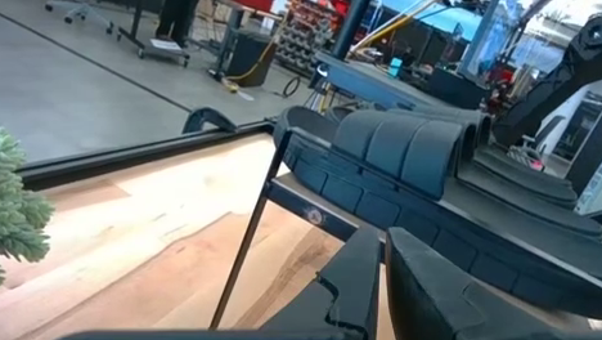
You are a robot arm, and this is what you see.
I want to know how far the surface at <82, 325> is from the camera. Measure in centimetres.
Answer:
29.4 centimetres from the camera.
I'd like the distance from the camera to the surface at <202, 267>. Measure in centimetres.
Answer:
38.9 centimetres from the camera.
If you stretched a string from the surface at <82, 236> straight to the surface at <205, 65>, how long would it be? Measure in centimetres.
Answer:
My estimate is 400.2 centimetres.
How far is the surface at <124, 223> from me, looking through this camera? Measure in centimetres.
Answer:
Looks like 41.1 centimetres.
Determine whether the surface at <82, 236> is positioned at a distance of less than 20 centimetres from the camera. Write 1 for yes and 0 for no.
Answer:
0
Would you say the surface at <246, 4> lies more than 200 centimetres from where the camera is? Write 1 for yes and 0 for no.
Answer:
1
